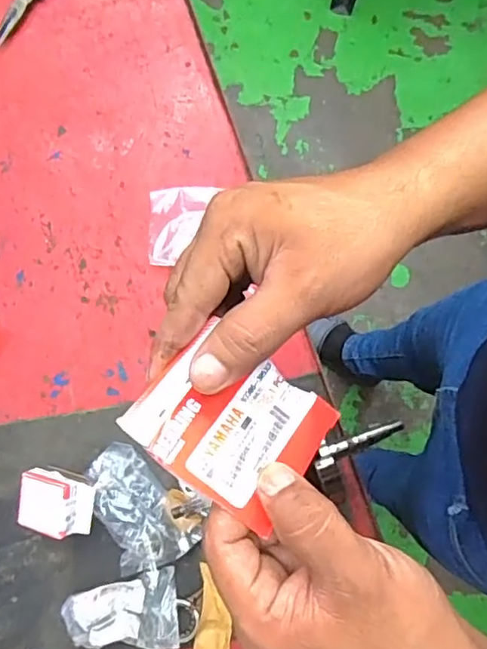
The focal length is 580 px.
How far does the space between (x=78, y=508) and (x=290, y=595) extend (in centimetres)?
38.9

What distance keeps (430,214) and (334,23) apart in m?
1.464

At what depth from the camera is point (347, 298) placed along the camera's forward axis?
265 millimetres

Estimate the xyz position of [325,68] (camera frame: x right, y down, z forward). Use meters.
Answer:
(0.192, -0.633, 1.505)

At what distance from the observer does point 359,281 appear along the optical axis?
0.264m

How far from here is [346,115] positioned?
1.496 meters

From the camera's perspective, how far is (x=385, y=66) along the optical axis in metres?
1.498

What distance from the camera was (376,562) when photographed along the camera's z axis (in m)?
0.244

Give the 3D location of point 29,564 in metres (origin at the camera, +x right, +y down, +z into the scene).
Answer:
(-0.237, 0.265, 0.612)

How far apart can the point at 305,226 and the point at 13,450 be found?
0.511 m

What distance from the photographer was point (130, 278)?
2.281 ft

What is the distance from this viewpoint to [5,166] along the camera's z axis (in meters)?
0.716

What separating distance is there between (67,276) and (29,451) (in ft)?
0.692

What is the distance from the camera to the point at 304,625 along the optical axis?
0.242m

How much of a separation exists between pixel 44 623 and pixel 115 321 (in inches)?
13.46

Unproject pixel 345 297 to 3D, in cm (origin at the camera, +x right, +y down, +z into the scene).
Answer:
(4.3, -1.1, 26.3)

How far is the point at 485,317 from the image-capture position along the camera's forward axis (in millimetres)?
638
